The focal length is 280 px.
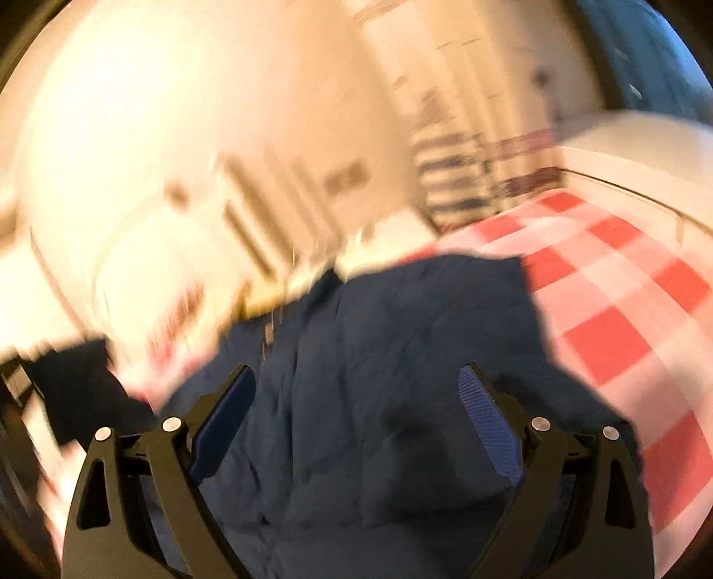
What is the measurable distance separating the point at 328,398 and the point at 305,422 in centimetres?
2.8

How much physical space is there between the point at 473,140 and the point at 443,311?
1.590 feet

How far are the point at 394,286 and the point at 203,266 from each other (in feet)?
3.919

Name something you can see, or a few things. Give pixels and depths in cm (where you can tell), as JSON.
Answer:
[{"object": "large navy blue garment", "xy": [379, 379], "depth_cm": 20.5}, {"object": "red-and-white checked cloth", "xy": [624, 289]}]

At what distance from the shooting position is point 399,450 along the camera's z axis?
0.485 feet

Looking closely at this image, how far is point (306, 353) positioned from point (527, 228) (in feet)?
1.021

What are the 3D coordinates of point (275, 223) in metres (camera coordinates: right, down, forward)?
(-0.357, -0.314, 1.142)

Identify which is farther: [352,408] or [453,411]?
[352,408]

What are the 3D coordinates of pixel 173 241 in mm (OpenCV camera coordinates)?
(-898, -264, 1112)

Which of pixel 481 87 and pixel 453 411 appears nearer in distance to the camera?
pixel 453 411

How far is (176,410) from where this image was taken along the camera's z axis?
309 millimetres

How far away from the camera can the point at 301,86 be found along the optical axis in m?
0.847

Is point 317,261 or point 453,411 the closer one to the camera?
point 453,411

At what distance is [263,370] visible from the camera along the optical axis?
0.960 feet

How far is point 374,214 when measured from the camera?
1133 mm

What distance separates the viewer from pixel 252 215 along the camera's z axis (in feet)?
3.500

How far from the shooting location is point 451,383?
16.8cm

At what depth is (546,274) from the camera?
0.230 meters
